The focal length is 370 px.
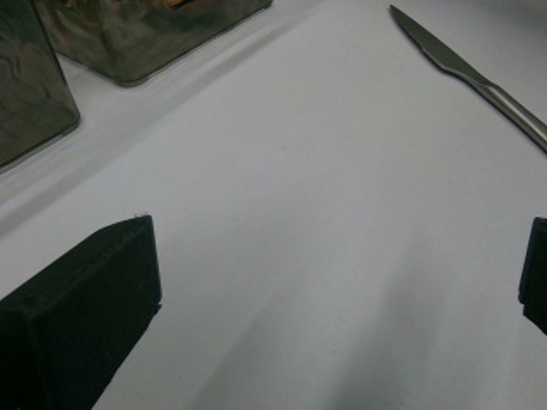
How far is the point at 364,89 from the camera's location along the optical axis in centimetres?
22.9

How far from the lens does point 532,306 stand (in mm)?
75

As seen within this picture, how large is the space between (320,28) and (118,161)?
0.589ft

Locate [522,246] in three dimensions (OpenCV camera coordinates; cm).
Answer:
(11.3, 1.9, 15.8)

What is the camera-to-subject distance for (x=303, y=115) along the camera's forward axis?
211 mm

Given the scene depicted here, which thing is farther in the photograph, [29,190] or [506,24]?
[506,24]

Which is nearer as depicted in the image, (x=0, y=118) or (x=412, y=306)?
(x=412, y=306)

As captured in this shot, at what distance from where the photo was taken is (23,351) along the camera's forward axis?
0.190ft

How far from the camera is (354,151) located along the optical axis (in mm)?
193

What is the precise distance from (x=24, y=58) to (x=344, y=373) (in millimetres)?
175

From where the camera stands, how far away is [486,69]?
0.821 ft

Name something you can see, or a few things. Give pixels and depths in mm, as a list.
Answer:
- knife [525,120]: 205 mm

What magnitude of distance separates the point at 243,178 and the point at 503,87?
0.19 metres

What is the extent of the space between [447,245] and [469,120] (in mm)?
97

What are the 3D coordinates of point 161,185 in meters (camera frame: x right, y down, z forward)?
(-0.051, -0.009, 0.176)

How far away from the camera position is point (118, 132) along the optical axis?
19.7 cm

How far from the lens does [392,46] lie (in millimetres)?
263

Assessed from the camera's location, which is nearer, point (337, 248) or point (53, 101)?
point (337, 248)
